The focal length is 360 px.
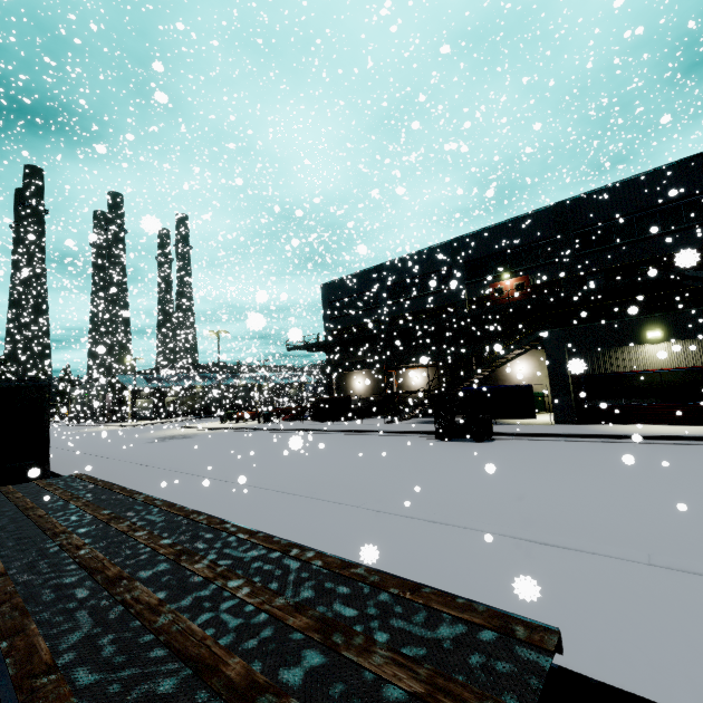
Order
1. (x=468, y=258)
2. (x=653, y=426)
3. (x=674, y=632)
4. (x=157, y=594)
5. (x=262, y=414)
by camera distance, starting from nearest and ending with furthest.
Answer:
(x=157, y=594) < (x=674, y=632) < (x=653, y=426) < (x=468, y=258) < (x=262, y=414)

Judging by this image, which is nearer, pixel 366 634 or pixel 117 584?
pixel 366 634

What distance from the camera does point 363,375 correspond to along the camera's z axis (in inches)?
1468

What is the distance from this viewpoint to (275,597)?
2.62m

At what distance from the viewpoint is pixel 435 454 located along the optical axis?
14.4 meters

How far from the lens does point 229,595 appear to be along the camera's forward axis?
2723mm

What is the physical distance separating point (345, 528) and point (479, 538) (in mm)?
2415

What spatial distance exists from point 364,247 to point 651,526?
720cm

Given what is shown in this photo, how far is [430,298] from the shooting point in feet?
98.0

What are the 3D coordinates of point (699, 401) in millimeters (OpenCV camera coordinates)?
(14988, 2147, 15339)

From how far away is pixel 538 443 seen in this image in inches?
593

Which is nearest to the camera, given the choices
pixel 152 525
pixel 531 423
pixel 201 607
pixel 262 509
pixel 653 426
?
pixel 201 607

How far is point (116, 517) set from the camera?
15.8 ft

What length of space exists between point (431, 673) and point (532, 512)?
6884 mm

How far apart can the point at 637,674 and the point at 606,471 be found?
8642mm

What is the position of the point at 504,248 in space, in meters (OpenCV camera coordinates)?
(12.20, -8.20, 28.42)

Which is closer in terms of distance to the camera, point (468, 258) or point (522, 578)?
point (522, 578)

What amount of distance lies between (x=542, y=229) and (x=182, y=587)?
100ft

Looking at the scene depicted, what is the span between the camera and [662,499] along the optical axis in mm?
7720

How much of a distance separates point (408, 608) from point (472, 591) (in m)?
2.63

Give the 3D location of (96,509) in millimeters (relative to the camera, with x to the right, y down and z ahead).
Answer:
(-3774, 2339, 5281)

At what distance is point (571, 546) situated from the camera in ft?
17.4

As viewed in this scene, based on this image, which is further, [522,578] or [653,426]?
[653,426]
